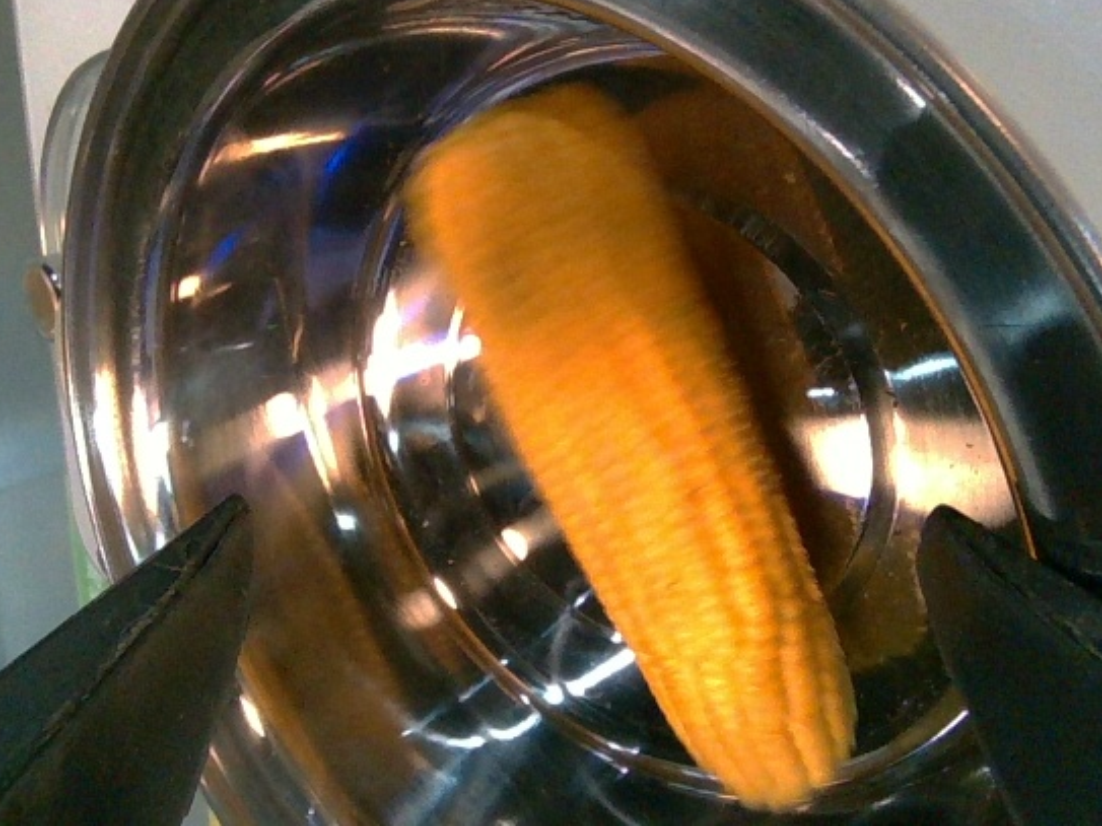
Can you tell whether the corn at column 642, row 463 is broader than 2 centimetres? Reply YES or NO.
YES
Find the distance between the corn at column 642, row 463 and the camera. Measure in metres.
approx. 0.155 metres
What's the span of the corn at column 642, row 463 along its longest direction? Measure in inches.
approx. 5.7 inches
